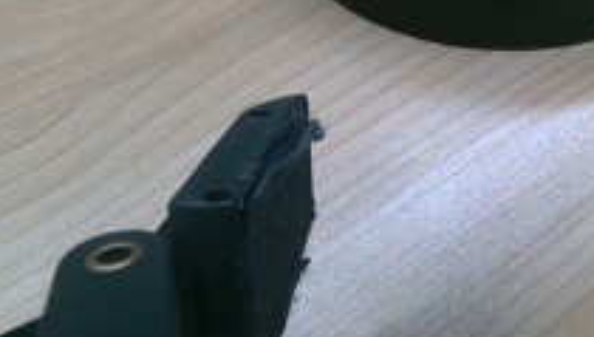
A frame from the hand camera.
What is the distance between the camera and point (9, 298), in centimeters?
=> 15.0 centimetres
how much behind point (190, 230) is point (24, 281)
(in centimeters)
=> 7.7 centimetres
Which is nearer to the camera, would you say: point (569, 109) or point (134, 66)?
=> point (569, 109)
